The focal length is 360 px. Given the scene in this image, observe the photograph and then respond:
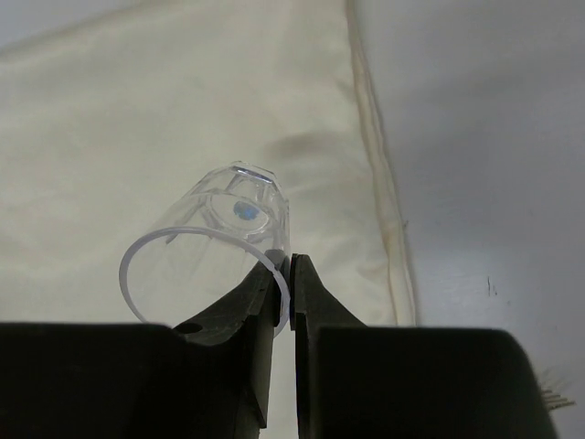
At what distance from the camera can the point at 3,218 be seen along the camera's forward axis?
0.934ft

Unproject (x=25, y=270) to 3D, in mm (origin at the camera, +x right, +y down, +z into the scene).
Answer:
(-229, 44, 294)

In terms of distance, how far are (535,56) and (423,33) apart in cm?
6.6

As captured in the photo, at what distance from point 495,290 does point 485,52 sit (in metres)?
0.15

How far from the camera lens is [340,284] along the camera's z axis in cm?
25.6

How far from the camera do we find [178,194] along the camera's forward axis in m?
0.26

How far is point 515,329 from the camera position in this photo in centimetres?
24.9

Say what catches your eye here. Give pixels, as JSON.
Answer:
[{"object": "clear glass cup", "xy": [210, 246]}]

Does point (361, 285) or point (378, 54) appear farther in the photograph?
point (361, 285)

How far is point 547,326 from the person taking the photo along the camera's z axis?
24.5 cm

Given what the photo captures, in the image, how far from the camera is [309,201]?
24.6 centimetres

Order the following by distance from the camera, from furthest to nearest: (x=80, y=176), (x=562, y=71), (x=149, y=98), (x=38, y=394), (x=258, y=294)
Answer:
(x=80, y=176) → (x=149, y=98) → (x=562, y=71) → (x=258, y=294) → (x=38, y=394)

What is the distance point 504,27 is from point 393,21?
63mm

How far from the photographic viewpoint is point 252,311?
0.09m

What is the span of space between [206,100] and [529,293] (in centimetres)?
25.4

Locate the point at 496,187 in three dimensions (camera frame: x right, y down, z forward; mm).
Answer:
(126, -18, 228)

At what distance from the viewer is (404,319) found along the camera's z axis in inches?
10.12

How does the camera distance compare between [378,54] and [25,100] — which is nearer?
[378,54]
